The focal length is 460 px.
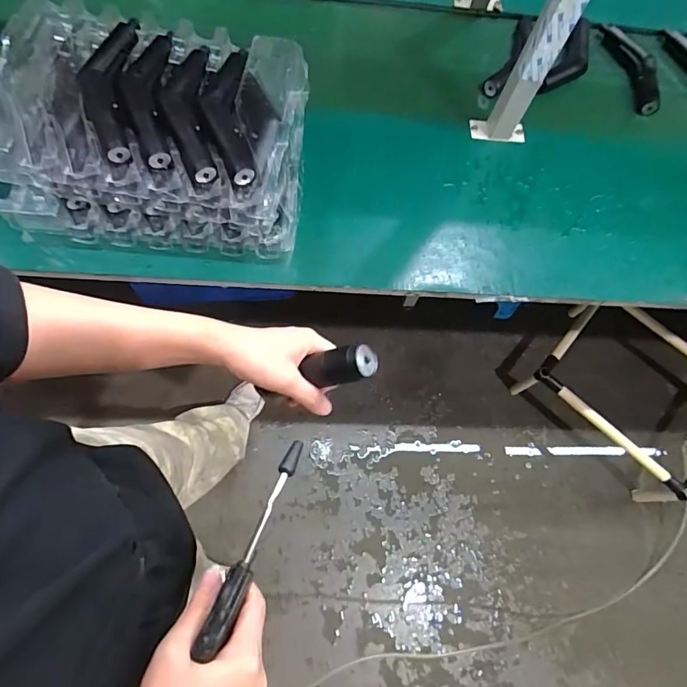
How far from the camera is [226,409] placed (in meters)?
1.17

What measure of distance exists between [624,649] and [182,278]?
1.36m

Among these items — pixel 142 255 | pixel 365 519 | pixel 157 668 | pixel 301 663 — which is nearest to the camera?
pixel 157 668

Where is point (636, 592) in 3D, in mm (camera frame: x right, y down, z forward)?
(761, 647, 1182)

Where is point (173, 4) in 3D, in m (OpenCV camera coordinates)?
(-0.327, -0.653, 0.876)

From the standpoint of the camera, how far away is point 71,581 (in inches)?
10.80

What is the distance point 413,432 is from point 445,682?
0.61 metres

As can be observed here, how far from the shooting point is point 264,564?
118.0cm

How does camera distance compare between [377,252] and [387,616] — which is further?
[387,616]

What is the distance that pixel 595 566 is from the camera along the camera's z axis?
47.80 inches

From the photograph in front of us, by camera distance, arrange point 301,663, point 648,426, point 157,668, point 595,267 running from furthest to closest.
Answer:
point 648,426
point 301,663
point 595,267
point 157,668

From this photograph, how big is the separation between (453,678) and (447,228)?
107.4cm

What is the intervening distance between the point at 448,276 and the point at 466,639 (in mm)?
954

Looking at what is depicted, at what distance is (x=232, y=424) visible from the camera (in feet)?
3.76

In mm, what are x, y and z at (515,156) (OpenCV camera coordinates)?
(303, -330, 803)

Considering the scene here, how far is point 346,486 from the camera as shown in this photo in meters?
1.27

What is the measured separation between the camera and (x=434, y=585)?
1.19 meters

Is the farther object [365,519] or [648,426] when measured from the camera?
[648,426]

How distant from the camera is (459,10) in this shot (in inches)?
35.96

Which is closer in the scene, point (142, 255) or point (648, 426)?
point (142, 255)

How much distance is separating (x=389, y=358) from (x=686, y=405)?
0.93 metres

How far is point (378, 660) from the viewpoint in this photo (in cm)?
112.2

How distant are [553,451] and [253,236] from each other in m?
1.11
